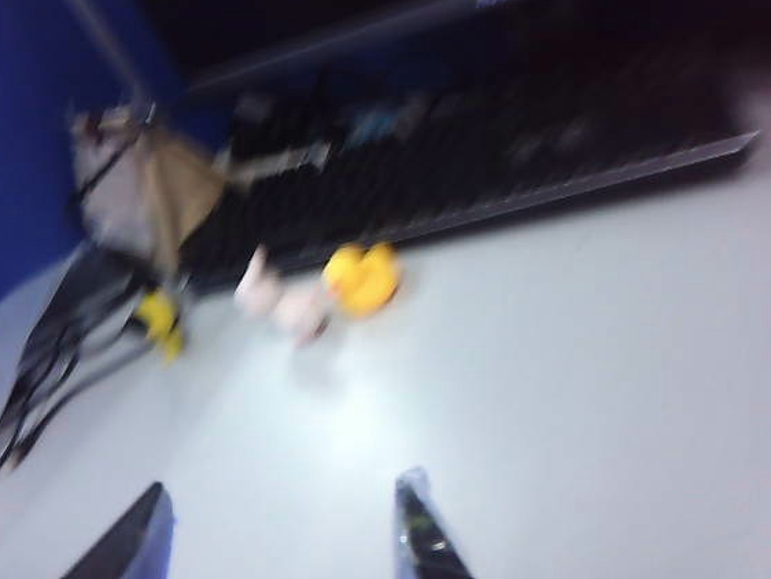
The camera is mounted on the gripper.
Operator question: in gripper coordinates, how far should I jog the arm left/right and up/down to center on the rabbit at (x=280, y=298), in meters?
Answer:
Move the gripper 0.04 m left and 0.17 m down.
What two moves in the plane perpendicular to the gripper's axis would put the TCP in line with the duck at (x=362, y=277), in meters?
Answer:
To line the gripper up with the duck at (x=362, y=277) in its own frame, it should move 0.02 m right and 0.15 m down.
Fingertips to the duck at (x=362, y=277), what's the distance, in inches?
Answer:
About 12 in.
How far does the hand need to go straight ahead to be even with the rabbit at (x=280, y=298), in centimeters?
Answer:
28 cm forward.
